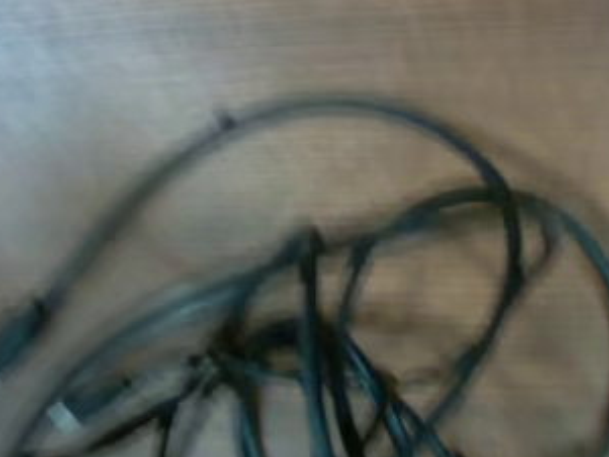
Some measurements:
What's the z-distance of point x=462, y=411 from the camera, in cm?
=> 20.3 cm.
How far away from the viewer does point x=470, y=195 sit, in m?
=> 0.194 m.
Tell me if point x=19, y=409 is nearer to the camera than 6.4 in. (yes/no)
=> No.
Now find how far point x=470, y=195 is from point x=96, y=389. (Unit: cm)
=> 14.4 cm.
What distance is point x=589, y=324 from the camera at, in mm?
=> 190 mm.
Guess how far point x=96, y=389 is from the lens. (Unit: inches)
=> 9.1 in.
